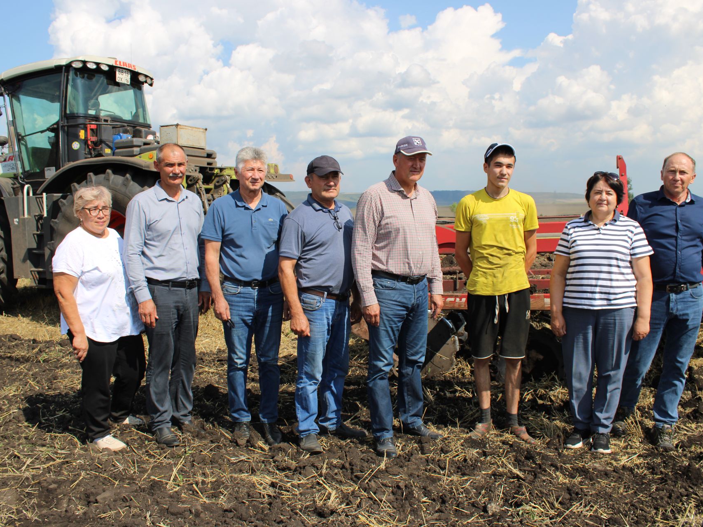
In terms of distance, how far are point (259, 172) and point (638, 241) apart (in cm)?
220

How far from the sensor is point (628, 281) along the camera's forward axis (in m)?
3.30

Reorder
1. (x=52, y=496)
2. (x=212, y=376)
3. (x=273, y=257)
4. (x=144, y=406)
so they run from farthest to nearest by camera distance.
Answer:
(x=212, y=376) > (x=144, y=406) > (x=273, y=257) > (x=52, y=496)

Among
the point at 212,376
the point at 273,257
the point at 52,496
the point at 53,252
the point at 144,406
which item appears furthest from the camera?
the point at 53,252

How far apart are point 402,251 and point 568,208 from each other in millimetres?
13165

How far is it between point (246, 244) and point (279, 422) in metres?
1.32

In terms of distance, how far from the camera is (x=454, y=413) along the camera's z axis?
13.3 feet

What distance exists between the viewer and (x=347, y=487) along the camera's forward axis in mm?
3008

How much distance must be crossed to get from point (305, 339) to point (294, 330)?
4.2 inches

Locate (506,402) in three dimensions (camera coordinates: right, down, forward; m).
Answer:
(0.97, 0.87, 3.64)

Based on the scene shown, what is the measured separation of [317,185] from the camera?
3.32 meters

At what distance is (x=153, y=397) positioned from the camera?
11.6 feet

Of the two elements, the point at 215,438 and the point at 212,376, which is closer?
the point at 215,438

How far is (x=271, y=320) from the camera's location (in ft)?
11.6

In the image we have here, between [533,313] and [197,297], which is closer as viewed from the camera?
[197,297]

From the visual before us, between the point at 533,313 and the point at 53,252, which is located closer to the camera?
the point at 533,313

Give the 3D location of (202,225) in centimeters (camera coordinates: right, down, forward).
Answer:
(-93, -23, 360)

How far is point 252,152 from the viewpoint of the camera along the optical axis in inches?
135

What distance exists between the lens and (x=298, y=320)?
10.7ft

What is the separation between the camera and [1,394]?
172 inches

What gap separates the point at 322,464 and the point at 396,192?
1.59m

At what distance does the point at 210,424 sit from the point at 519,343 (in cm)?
206

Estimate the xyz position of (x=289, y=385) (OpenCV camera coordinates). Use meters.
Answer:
(-0.51, 0.99, 4.73)
